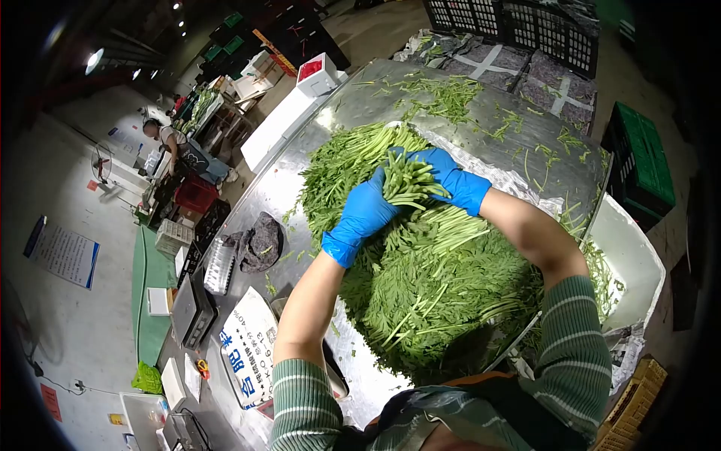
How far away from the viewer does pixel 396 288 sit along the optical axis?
1.313 feet

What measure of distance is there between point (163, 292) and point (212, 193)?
5.011ft

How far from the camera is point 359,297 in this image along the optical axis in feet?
1.37

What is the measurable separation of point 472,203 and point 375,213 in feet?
0.45

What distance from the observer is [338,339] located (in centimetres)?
56.4

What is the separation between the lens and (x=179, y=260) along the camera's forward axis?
106.53 inches

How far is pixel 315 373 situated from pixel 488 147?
64.9cm

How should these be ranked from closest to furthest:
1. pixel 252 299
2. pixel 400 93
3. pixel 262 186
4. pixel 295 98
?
pixel 252 299
pixel 400 93
pixel 262 186
pixel 295 98

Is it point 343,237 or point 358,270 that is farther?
point 358,270

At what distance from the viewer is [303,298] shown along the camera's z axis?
0.979ft

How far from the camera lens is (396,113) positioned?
720 millimetres

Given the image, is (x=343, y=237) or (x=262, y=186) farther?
(x=262, y=186)

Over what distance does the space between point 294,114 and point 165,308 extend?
2.50 meters

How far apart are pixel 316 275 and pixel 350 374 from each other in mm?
374

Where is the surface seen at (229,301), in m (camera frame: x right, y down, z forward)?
(-0.529, 0.304, 0.843)

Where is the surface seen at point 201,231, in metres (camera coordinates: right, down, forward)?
(-2.019, 0.025, 2.568)

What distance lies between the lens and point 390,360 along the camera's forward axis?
1.349ft

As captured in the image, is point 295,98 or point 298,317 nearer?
point 298,317

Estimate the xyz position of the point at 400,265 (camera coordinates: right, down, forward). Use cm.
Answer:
(8.3, 6.3, 39.6)

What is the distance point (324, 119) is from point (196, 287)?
96.4cm

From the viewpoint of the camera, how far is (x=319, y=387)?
22.4 cm

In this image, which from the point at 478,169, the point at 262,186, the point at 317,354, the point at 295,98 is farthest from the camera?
the point at 295,98

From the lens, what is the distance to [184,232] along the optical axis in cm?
296.9
